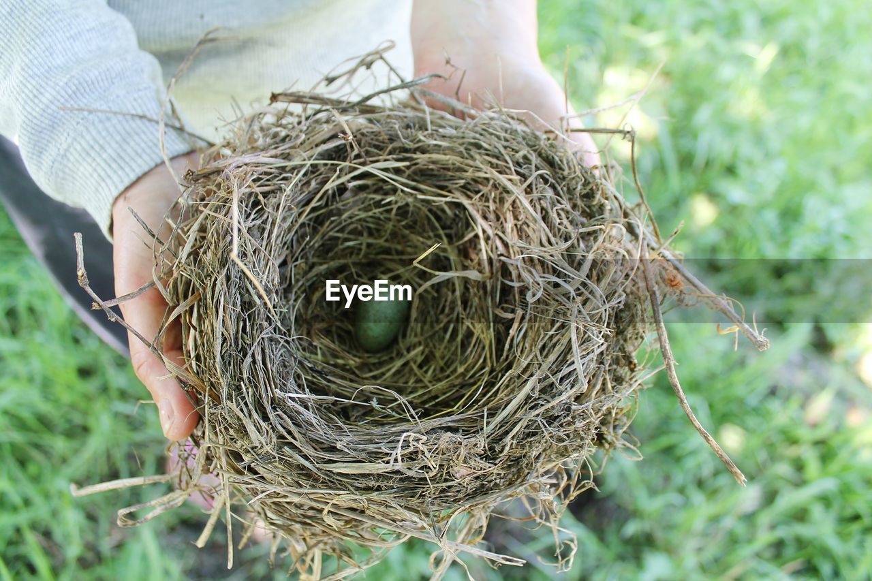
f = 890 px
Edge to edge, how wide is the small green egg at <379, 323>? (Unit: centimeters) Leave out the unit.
1.9
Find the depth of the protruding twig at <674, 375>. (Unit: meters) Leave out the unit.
0.278
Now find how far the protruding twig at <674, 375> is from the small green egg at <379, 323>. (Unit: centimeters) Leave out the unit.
11.3
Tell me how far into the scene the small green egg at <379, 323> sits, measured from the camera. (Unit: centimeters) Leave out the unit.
33.6
